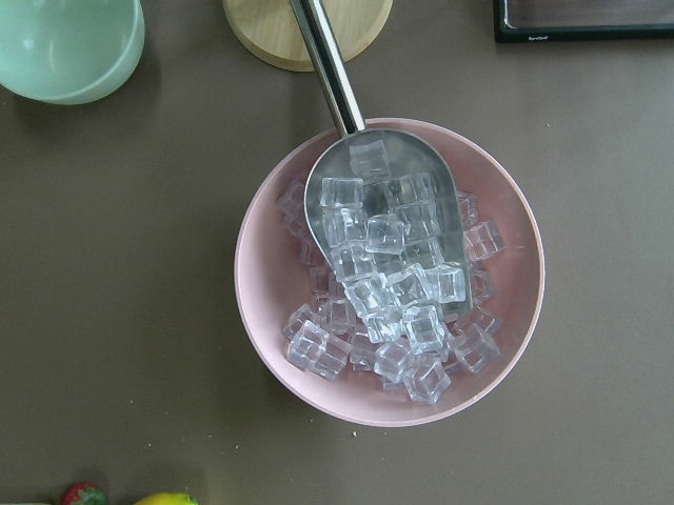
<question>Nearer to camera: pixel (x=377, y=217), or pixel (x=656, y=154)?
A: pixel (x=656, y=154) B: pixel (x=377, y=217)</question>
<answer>B</answer>
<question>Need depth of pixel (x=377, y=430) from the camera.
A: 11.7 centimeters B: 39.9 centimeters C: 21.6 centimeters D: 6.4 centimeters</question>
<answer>B</answer>
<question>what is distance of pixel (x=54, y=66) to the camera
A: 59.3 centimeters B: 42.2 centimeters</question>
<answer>B</answer>
